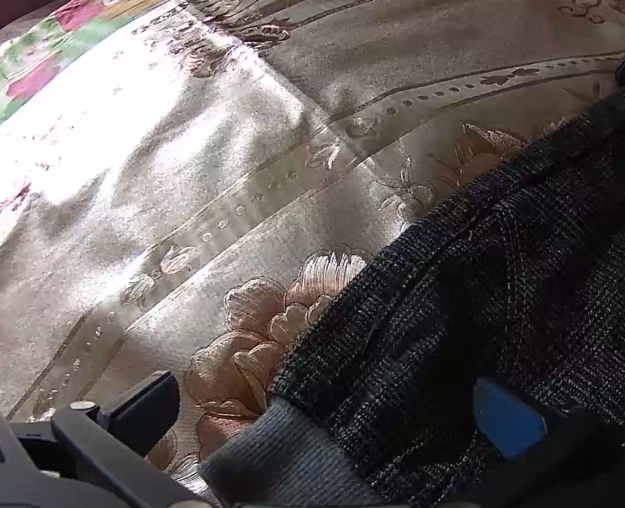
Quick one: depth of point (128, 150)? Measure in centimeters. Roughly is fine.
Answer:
28
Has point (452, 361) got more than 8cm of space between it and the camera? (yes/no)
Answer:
yes
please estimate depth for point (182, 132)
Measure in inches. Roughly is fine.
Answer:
11
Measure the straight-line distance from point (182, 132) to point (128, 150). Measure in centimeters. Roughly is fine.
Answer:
4
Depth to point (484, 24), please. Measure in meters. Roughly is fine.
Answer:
0.28
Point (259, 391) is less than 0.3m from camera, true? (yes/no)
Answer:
yes
